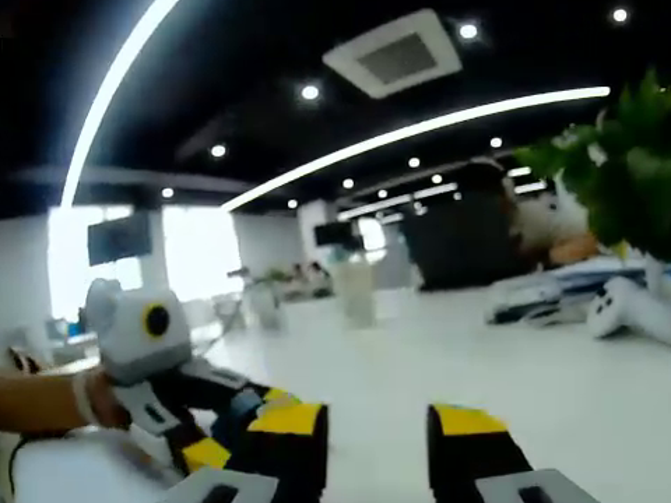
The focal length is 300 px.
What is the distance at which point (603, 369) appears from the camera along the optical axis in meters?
0.148

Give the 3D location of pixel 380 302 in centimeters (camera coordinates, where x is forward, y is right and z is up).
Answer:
(85.1, 13.2, -14.8)

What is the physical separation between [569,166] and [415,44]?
2.550 m

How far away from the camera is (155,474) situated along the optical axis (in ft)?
0.450

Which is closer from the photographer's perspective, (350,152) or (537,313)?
(537,313)

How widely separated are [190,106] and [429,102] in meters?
3.129

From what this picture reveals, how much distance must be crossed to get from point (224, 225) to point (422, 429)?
6204 millimetres

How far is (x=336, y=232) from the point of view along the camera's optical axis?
4.832 meters

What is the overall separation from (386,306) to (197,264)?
16.766 ft

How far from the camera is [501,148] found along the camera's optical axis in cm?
500.3

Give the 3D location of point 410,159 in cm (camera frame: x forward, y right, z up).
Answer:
(565.7, 146.2, 186.2)

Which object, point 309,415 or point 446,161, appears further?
point 446,161

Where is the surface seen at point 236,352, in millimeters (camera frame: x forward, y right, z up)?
(540, -198, -195)

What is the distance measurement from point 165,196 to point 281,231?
2795mm

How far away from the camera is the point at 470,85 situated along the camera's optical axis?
3.234 metres

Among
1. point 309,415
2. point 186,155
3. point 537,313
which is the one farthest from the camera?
point 186,155

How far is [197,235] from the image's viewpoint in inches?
206.59

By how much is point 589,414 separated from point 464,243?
0.640 metres

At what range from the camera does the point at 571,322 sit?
0.271 metres

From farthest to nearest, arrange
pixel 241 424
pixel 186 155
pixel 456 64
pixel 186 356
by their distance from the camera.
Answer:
pixel 186 155, pixel 456 64, pixel 186 356, pixel 241 424

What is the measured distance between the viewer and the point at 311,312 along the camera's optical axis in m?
0.941

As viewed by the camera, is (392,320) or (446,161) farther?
(446,161)

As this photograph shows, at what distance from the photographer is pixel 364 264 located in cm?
56.6
